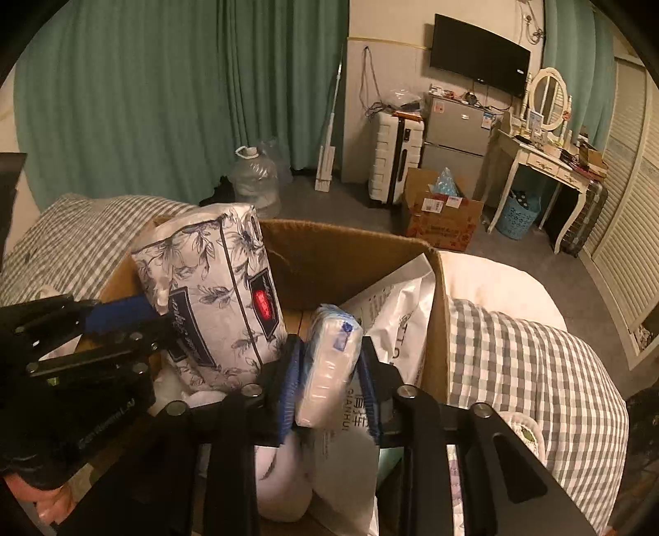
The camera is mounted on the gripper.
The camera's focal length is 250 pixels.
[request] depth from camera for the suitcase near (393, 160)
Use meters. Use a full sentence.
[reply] Looking through the camera, the suitcase near (393, 160) is about 1.304 m away.
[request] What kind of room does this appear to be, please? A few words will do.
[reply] A bedroom
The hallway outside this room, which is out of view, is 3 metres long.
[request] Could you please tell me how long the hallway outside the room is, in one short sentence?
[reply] The hallway is 3 metres long.
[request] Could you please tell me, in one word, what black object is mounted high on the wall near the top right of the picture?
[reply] Television
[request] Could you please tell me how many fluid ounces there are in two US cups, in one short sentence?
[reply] There are 16 US fluid ounces in two US cups.
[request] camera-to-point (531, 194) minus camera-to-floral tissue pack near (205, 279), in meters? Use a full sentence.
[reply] Subtracting the depth of the floral tissue pack near (205, 279) from that of point (531, 194) gives 1.260 m.
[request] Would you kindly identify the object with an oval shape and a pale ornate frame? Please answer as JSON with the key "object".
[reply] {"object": "mirror"}
